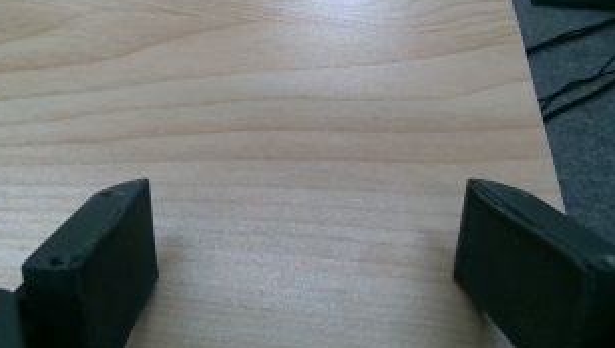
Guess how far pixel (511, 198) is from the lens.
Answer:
Depth: 0.082 m.
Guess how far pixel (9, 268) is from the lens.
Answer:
Depth: 0.100 m.
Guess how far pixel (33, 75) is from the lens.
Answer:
Depth: 0.130 m.
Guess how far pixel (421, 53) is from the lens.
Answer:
Depth: 0.144 m.
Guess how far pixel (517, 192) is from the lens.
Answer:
Depth: 0.085 m.
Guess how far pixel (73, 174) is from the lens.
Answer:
Depth: 0.114 m.
